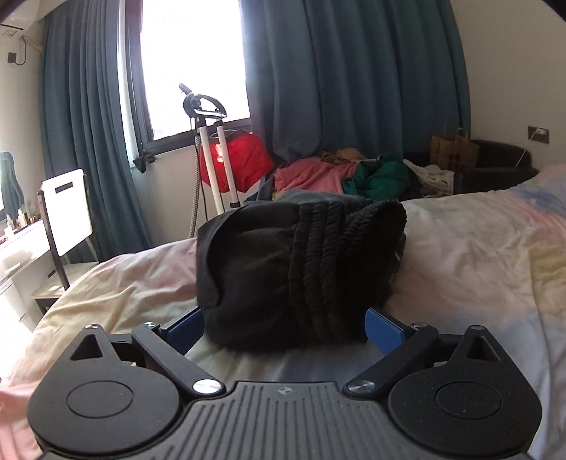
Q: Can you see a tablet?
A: No.
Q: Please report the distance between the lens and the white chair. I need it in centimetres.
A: 91.2 cm.
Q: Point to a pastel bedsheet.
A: [478, 255]
